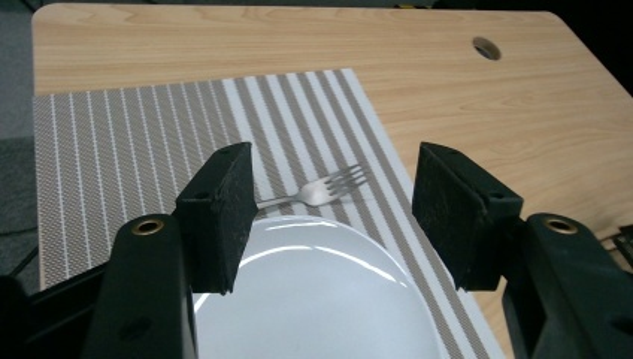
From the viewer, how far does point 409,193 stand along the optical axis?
317mm

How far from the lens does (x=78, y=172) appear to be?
24.6 cm

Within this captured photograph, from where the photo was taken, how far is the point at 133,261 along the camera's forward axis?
63 millimetres

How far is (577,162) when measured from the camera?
16.27 inches

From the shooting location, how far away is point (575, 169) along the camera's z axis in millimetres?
405

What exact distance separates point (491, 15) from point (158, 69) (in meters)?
0.53

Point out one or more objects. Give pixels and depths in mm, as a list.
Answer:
- fork (321, 193): 286 mm
- plate (314, 298): 246 mm

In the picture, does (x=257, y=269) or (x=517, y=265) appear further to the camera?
(x=257, y=269)

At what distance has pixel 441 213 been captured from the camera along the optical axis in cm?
9.5

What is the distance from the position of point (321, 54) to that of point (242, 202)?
322 millimetres

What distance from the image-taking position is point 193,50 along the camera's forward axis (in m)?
0.33

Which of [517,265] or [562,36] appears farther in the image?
[562,36]

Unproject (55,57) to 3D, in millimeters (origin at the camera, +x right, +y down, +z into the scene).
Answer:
(-231, -108, 285)

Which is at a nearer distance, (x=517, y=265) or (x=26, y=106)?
(x=517, y=265)

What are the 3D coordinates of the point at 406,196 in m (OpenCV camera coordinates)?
(0.087, 0.016, 0.315)

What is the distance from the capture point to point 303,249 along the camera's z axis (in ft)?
0.84

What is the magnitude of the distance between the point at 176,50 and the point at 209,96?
0.07m

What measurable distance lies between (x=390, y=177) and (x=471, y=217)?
0.24 m
